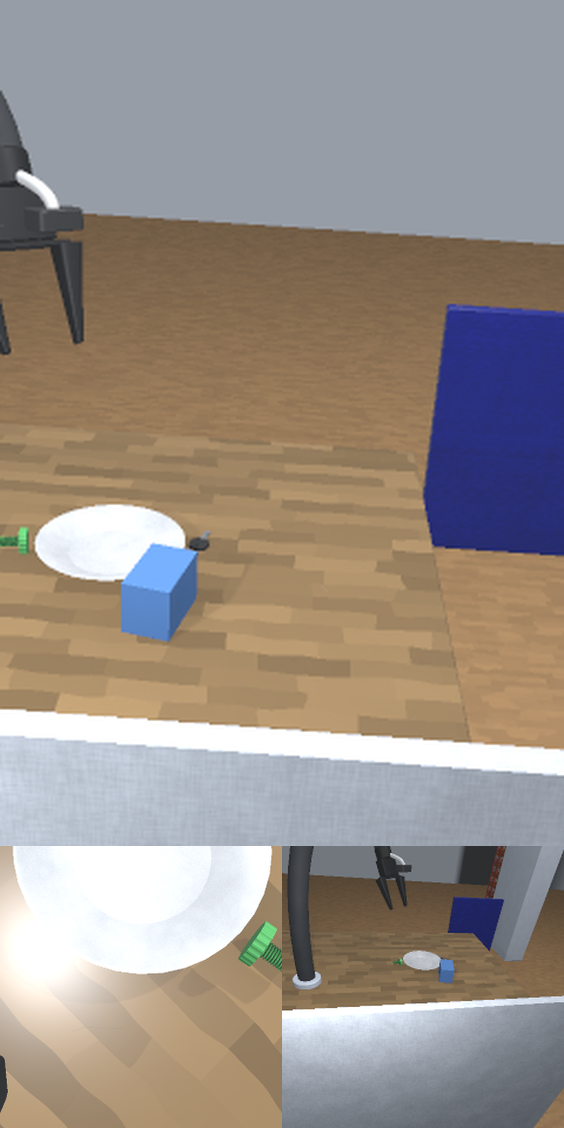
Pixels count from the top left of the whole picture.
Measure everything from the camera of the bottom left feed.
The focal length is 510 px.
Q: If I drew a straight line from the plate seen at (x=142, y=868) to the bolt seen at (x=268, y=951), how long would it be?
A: approximately 97 millimetres
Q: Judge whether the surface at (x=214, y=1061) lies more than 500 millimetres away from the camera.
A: no
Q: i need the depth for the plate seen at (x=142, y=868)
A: approximately 340 millimetres
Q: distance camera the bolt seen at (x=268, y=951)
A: approximately 322 millimetres
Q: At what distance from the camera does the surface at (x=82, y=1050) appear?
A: approximately 324 millimetres
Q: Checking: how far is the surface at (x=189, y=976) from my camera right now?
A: approximately 336 millimetres
